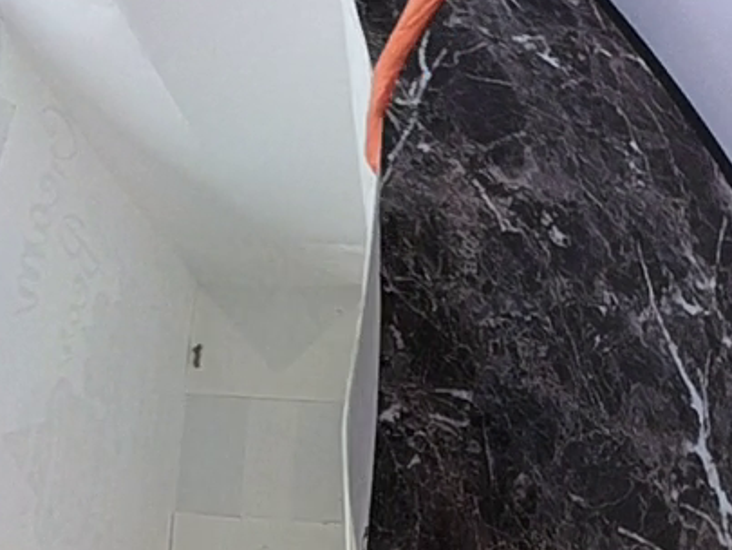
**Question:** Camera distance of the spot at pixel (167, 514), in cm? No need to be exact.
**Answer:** Estimated at 28 centimeters.

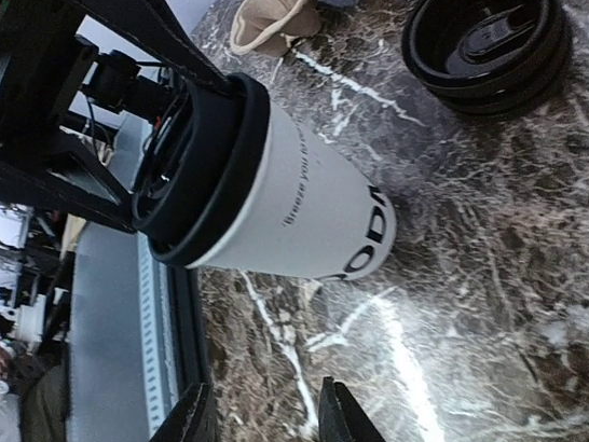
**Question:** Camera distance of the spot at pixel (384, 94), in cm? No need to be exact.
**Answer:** Estimated at 24 centimeters.

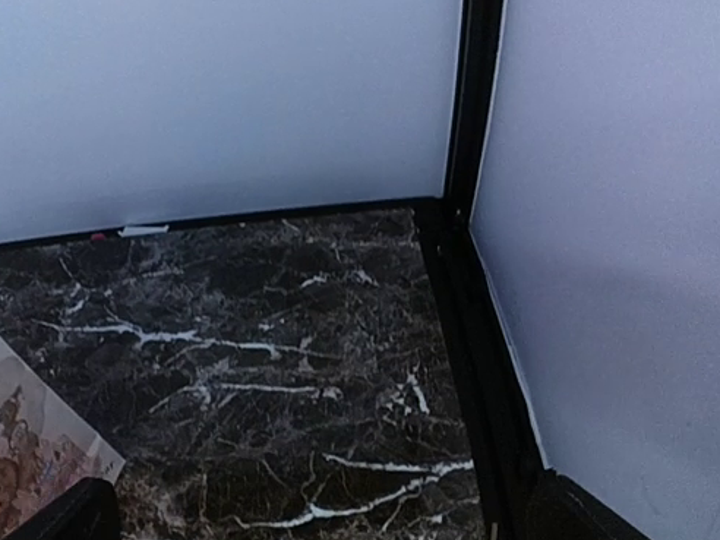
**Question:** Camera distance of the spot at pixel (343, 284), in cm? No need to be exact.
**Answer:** Estimated at 49 centimeters.

